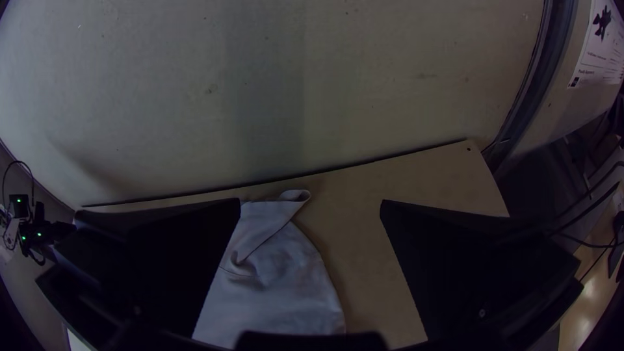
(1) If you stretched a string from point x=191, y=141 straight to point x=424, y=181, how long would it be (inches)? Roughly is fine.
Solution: 14 in.
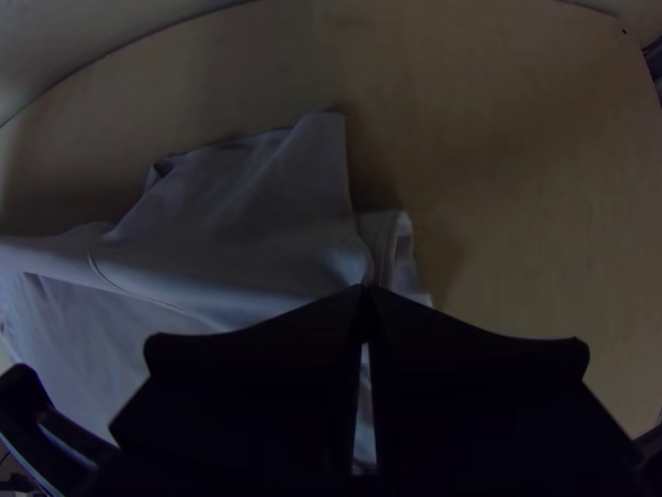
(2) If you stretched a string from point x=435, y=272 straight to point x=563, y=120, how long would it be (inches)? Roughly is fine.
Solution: 6 in.
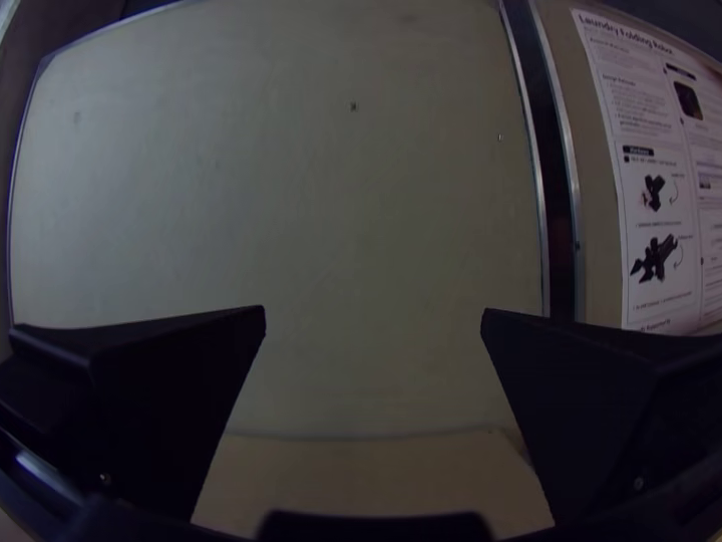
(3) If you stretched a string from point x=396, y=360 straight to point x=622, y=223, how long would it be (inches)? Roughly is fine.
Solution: 23 in.
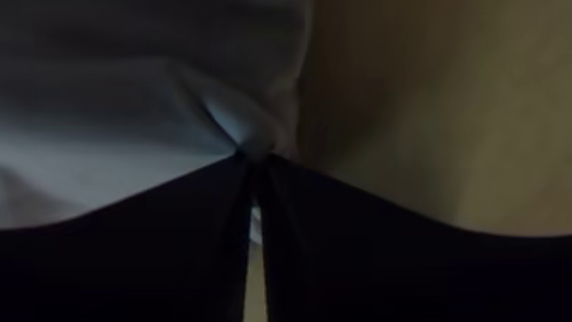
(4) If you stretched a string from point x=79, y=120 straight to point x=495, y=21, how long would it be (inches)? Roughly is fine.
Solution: 6 in.
